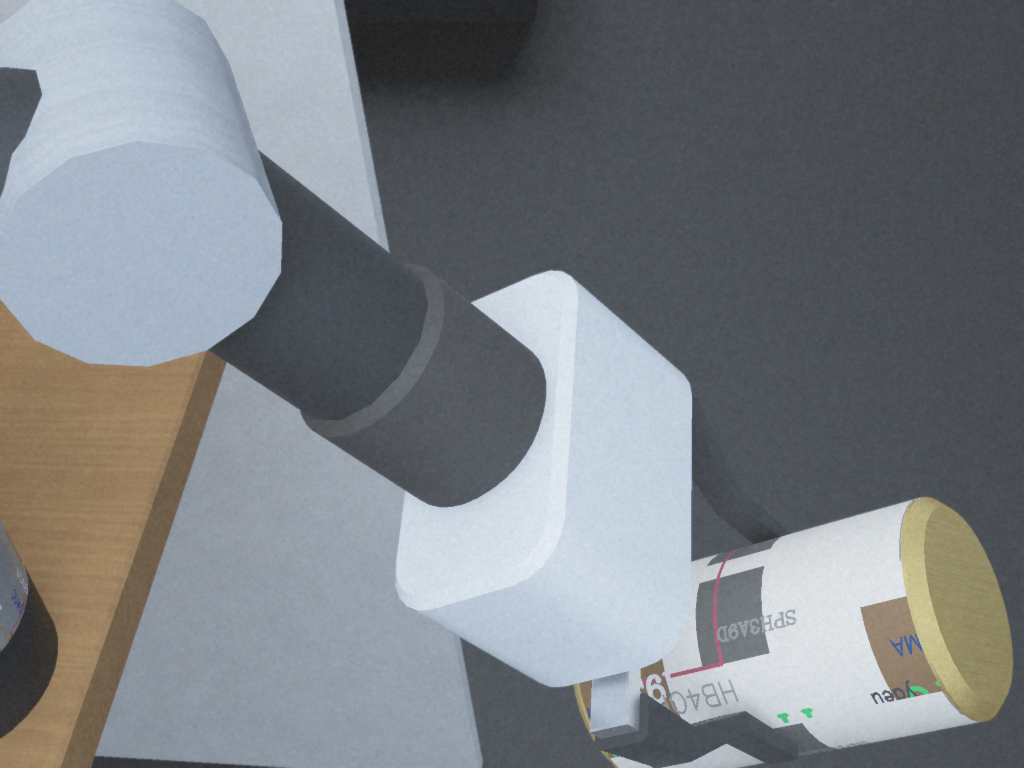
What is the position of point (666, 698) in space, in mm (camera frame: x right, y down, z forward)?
(47, 95, 456)

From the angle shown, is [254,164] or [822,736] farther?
[822,736]

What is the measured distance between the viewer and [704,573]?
1.527ft

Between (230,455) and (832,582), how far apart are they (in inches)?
34.48

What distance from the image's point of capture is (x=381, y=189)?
2.293 meters

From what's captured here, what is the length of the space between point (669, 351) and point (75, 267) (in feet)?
5.736

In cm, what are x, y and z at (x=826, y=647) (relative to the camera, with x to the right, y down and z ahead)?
(8.9, 7.4, 42.6)

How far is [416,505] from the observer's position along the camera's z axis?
0.378 m

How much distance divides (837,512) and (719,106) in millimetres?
824

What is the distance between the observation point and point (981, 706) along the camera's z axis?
422 mm

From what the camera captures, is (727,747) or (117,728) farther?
(117,728)

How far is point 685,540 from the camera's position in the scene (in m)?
0.387

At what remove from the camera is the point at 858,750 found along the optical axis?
5.180 ft

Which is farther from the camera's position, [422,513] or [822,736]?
[822,736]

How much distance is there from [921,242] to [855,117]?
0.987 ft

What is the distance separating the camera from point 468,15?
101.36 inches

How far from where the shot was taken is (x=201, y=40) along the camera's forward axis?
0.310 meters
